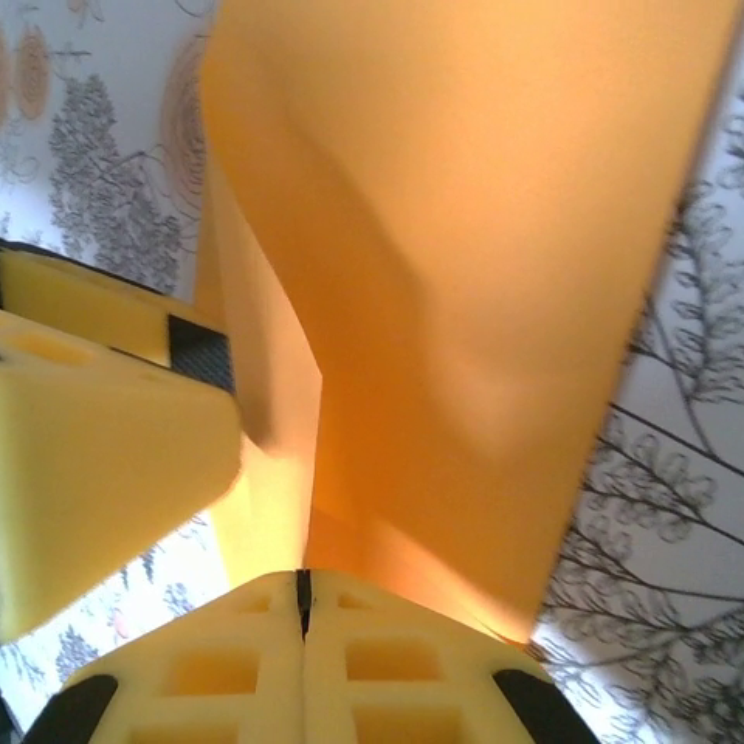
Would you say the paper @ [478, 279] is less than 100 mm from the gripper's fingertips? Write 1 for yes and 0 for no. 1
